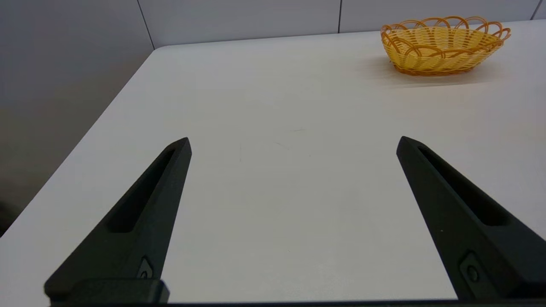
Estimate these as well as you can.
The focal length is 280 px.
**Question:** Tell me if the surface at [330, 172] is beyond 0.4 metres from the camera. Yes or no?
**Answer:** no

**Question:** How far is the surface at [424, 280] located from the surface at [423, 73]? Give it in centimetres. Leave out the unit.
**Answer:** 33.3

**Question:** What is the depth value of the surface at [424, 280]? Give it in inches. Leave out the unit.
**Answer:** 7.5

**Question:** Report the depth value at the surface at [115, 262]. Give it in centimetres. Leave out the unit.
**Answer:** 6.4

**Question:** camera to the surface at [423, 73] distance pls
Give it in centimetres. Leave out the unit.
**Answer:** 41.6

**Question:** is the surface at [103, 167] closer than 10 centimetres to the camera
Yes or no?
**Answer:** no

